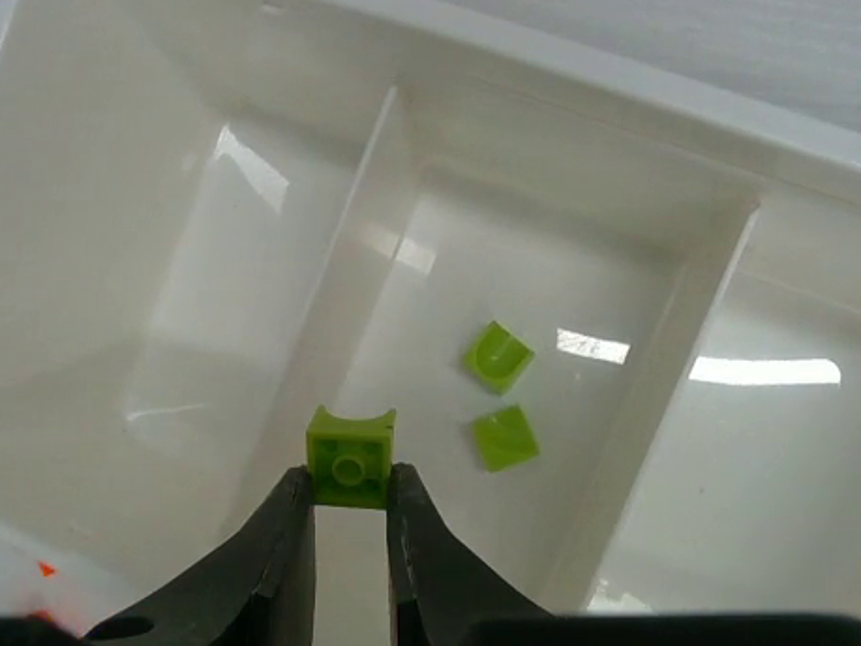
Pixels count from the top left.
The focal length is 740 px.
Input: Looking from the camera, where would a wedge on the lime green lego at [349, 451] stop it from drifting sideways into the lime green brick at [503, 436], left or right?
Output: Right
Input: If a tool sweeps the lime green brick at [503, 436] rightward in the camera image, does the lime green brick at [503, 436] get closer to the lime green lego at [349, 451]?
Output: No
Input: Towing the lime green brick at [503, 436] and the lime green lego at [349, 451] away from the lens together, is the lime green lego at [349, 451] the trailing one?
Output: Yes
